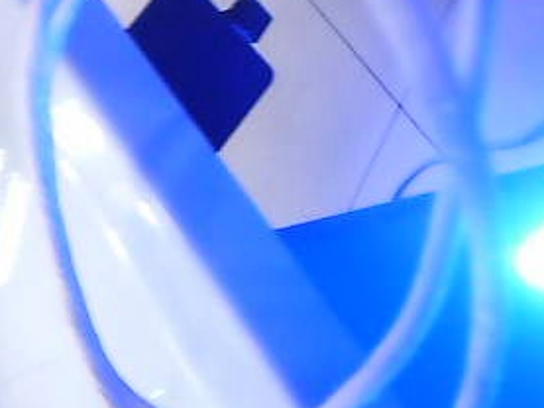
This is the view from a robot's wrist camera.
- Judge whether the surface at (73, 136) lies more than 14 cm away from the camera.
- yes
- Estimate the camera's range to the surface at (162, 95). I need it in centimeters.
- That's 23.8 cm.
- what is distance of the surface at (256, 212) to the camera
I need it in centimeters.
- The depth is 22.0 cm.
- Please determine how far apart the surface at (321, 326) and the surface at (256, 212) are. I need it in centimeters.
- 3.5 cm or so.
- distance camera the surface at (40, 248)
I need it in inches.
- Its depth is about 10.7 in.
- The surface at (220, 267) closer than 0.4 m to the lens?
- yes
